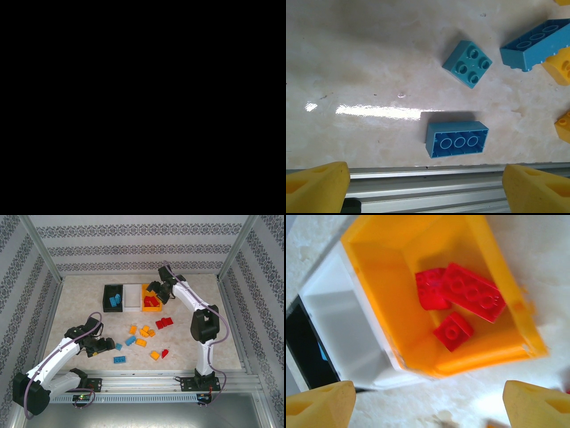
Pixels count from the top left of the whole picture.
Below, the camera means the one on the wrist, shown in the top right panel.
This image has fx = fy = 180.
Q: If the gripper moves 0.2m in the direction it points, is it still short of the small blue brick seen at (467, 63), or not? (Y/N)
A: N
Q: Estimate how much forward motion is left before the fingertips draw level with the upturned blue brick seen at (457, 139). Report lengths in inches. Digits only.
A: 3.2
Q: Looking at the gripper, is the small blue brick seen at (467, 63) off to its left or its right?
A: right
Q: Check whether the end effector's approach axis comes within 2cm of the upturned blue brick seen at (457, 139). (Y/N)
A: N
